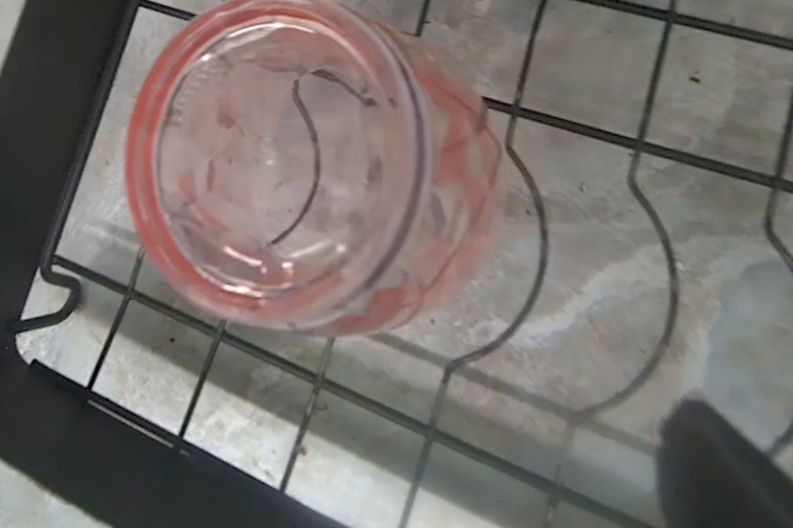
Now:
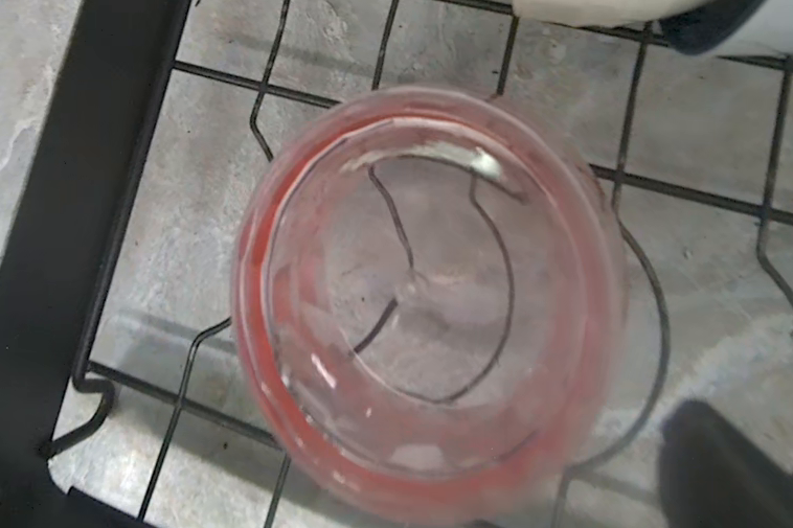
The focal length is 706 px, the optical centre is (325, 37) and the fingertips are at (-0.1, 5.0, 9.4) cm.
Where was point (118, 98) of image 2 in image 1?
[86, 28]
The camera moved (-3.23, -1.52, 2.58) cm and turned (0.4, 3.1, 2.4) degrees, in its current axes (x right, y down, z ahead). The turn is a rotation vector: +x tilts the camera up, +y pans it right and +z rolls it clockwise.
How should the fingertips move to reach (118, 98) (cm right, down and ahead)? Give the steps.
In image 1: (86, 28)
Lens distortion: small
Corrected for the turn = (86, 28) rotated by (-0.4, -3.1, -2.4) degrees = (43, 44)
Parallax in x = 43 - 118 = -75 px
Pixels from centre = 43 - 325 = -282 px
Depth = (focal length · move right - pixels from centre · move ahead) / parallax = (706 · (-3.23) - (-282) · 2.58) / (-75) = (-2280.38 - (-727.56)) / (-75) = -1552.82 / (-75) = 20.7 cm
Right of the camera = (x - centre x) · depth / focal length = (118 - 325) · 20.7 / 706 = -6.1 cm
Down from the camera = (y - centre y) · depth / focal length = (98 - 37) · 20.7 / 706 = 1.8 cm
Offset = (right, down, depth) - fingertips = (-6.1, 1.8, 20.7) - (-0.1, 5.0, 9.4) = (-6.0, -3.2, 11.3) cm
Would closing now pinch that exact spot? no
